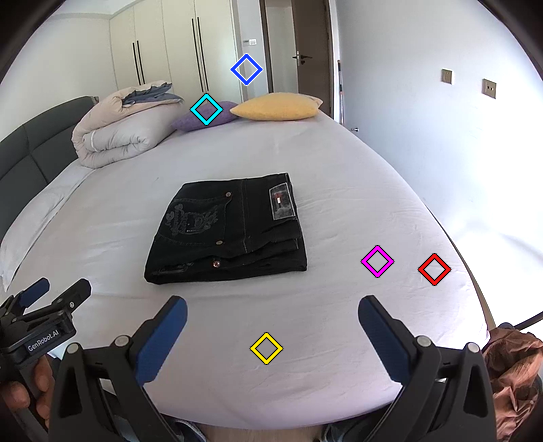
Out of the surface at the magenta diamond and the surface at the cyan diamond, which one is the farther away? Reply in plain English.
The surface at the cyan diamond is deeper.

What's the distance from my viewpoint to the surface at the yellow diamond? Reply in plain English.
The camera is 243 mm from the surface at the yellow diamond.

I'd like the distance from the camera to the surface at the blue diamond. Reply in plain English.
Somewhere near 2550 mm.

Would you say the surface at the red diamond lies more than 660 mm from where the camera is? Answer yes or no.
No.

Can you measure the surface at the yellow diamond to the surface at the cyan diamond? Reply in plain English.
approx 1329 mm

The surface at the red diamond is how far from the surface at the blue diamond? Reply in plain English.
Looks like 3557 mm.

